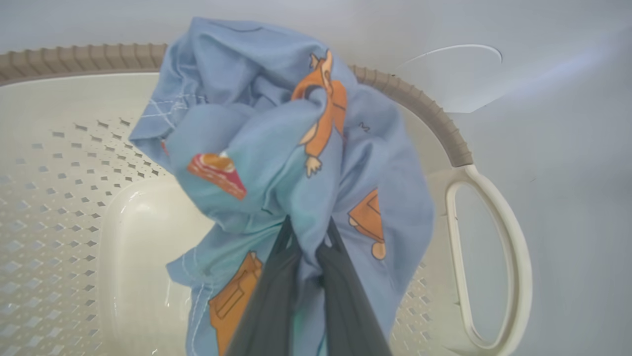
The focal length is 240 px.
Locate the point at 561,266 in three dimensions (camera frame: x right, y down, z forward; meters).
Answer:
(0.319, 0.121, 0.296)

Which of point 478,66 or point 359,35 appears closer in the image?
point 359,35

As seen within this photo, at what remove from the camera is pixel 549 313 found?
0.904 ft

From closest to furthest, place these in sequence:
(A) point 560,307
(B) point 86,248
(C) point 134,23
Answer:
1. (C) point 134,23
2. (B) point 86,248
3. (A) point 560,307

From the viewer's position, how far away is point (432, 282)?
15.1 cm

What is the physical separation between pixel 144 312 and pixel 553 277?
0.46 m

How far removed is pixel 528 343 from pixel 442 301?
23.7cm

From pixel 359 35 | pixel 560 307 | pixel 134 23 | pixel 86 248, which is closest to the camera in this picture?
pixel 134 23

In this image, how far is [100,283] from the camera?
19.6cm

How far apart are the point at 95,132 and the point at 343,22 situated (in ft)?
0.53

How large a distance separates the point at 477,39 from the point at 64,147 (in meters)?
0.28

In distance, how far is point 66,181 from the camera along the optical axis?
0.16m

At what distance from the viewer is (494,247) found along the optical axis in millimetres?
295

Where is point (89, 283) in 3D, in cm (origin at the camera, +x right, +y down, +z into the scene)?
(-18.8, 9.1, 18.8)

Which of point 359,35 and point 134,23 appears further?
point 359,35

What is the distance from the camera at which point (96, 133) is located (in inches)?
5.55

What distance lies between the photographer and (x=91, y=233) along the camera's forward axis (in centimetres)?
19.3

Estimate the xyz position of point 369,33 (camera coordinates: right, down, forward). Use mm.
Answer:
(32, -85, 144)

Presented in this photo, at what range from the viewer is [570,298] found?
28.7 centimetres

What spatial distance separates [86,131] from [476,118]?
1.342 feet

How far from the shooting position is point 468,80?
217mm

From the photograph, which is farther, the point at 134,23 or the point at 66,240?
the point at 66,240

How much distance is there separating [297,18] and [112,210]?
22.3 centimetres
